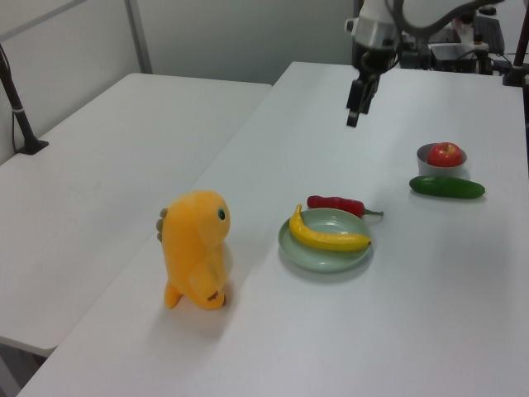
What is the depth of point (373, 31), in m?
0.971
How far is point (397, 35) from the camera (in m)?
0.983
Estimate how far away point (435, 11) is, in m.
0.834
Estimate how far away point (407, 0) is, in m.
0.844
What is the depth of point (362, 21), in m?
0.982
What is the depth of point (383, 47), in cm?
100.0
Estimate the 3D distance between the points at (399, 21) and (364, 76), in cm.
16.0
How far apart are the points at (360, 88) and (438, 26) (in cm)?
19.9
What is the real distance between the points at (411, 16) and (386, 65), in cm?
17.4
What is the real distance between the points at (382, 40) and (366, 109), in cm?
19.5
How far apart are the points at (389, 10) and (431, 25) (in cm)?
12.6
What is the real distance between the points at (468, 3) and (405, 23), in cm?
10.2
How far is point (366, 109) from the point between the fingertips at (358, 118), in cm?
4.4
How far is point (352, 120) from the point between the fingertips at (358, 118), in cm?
5.9
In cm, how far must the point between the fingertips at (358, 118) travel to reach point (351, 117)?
6.1
